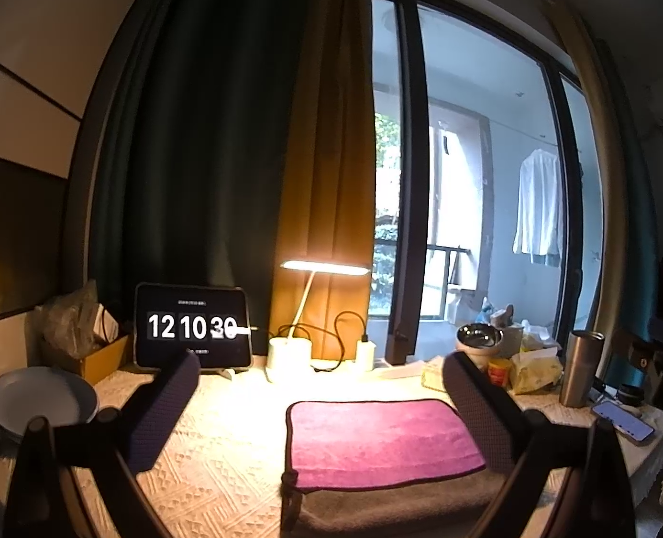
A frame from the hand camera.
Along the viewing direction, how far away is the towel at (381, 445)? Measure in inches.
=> Around 14.2in
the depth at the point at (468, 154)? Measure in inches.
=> Around 90.7in
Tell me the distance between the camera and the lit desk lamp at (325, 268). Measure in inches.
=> Around 19.6in
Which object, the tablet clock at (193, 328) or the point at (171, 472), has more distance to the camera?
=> The tablet clock at (193, 328)
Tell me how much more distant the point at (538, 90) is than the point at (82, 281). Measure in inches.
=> Around 42.0in
